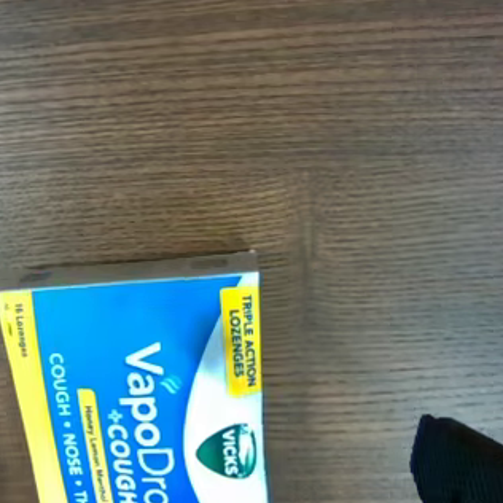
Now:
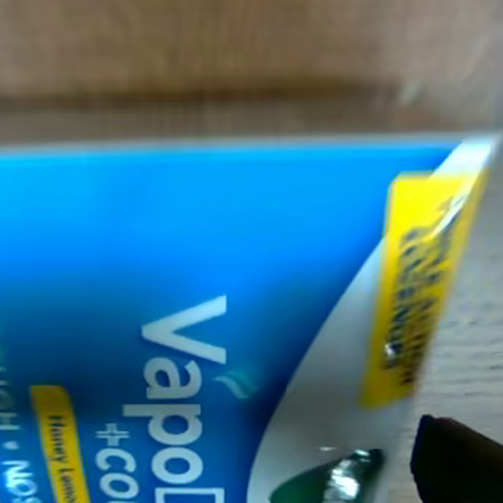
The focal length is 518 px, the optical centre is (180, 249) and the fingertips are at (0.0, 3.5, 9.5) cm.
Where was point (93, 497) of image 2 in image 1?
[107, 457]
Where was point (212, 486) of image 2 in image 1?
[165, 447]
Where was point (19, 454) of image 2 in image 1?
[71, 430]
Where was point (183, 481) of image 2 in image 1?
[151, 444]
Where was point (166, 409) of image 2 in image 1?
[139, 400]
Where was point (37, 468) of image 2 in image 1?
[79, 439]
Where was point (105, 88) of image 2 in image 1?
[117, 258]
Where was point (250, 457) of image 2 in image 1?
[182, 428]
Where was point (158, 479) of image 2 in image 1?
[139, 444]
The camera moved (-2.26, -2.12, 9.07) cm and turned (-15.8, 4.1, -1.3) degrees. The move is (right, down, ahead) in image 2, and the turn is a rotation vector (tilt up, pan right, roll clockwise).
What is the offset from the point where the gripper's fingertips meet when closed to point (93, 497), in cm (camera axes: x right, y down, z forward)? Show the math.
In image 1: (107, 457)
Lens distortion: small
Corrected for the turn = (107, 457) rotated by (15.8, -4.1, 1.3) degrees = (72, 304)
Shift in y = 304 - 497 = -193 px
Pixels from centre = 304 - 249 = 55 px
Depth = (focal length · move down - pixels from centre · move ahead) / shift = (518 · (-2.12) - 55 · 9.07) / (-193) = (-1098.16 - 498.85) / (-193) = -1597.01 / (-193) = 8.3 cm
Right of the camera = (x - centre x) · depth / focal length = (93 - 180) · 8.3 / 518 = -1.4 cm
Down from the camera = (y - centre y) · depth / focal length = (497 - 249) · 8.3 / 518 = 4.0 cm
From the fingertips = (right, down, depth) - fingertips = (-1.4, 4.0, 8.3) - (0.0, 3.5, 9.5) = (-1.4, 0.5, -1.2) cm
Is that point where the fingertips would close? yes
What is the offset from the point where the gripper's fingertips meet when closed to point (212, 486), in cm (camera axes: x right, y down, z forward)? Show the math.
In image 1: (165, 447)
Lens distortion: small
Corrected for the turn = (165, 447) rotated by (15.8, -4.1, 1.3) degrees = (127, 295)
Shift in y = 295 - 486 = -191 px
Pixels from centre = 295 - 249 = 46 px
Depth = (focal length · move down - pixels from centre · move ahead) / shift = (518 · (-2.12) - 46 · 9.07) / (-191) = (-1098.16 - 417.22) / (-191) = -1515.38 / (-191) = 7.9 cm
Right of the camera = (x - centre x) · depth / focal length = (212 - 180) · 7.9 / 518 = 0.5 cm
Down from the camera = (y - centre y) · depth / focal length = (486 - 249) · 7.9 / 518 = 3.6 cm
From the fingertips = (right, down, depth) - fingertips = (0.5, 3.6, 7.9) - (0.0, 3.5, 9.5) = (0.5, 0.1, -1.6) cm
Is that point where the fingertips would close? yes
